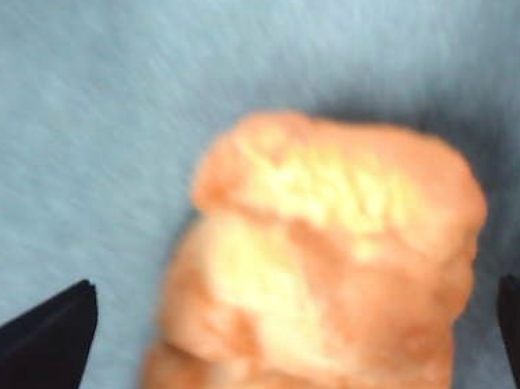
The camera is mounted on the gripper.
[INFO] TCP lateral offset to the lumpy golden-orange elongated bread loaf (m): 0.003 right
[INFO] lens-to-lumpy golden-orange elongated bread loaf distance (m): 0.104
